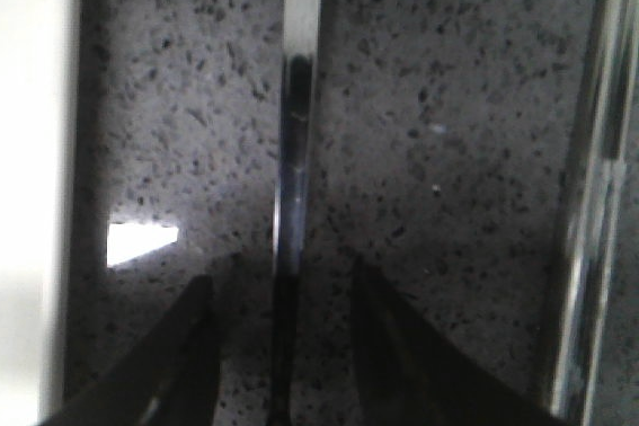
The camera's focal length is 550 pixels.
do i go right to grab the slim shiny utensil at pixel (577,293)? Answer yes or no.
Yes.
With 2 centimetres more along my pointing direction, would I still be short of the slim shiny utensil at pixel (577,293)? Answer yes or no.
No.
